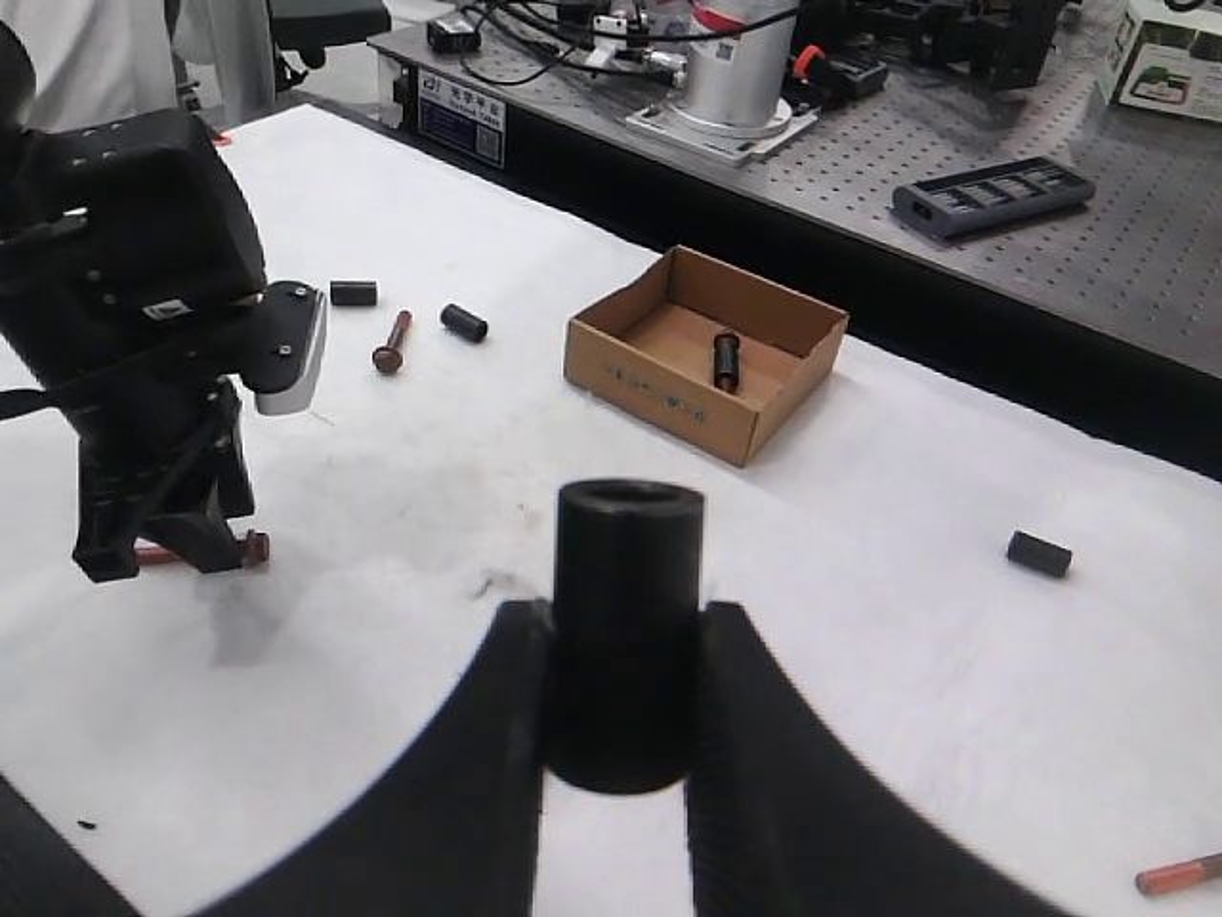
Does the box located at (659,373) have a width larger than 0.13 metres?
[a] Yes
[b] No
a
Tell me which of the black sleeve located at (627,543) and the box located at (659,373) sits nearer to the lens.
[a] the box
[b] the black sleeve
b
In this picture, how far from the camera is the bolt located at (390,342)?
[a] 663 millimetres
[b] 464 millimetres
a
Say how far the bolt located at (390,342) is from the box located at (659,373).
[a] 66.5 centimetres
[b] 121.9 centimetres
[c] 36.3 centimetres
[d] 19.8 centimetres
d
